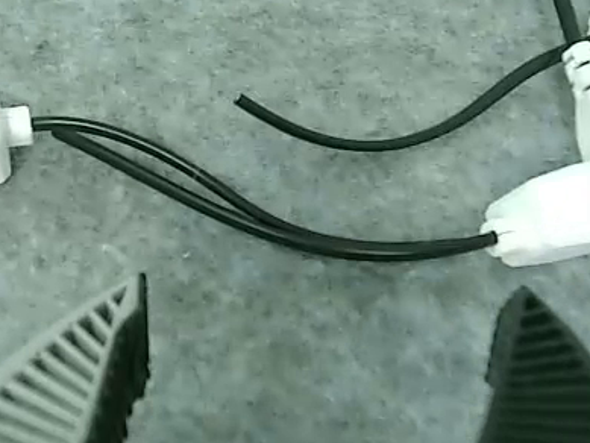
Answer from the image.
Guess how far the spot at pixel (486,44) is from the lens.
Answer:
236 millimetres.
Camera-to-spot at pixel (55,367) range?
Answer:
97 millimetres.
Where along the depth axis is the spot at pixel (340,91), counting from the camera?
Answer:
219 millimetres.
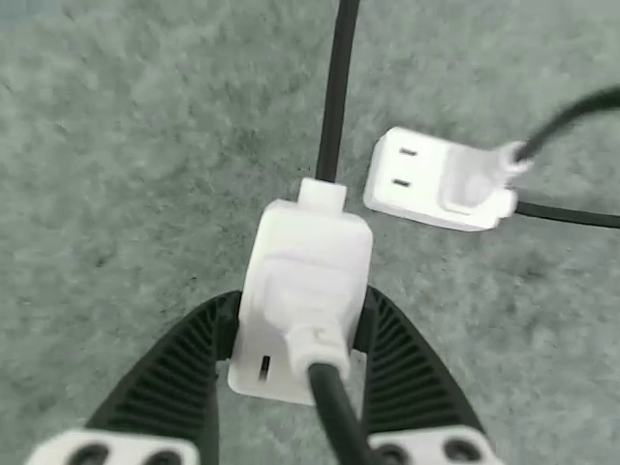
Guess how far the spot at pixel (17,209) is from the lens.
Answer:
163 millimetres.
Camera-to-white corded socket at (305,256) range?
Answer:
117 millimetres.
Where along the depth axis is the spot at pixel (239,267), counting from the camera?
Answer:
170 millimetres.
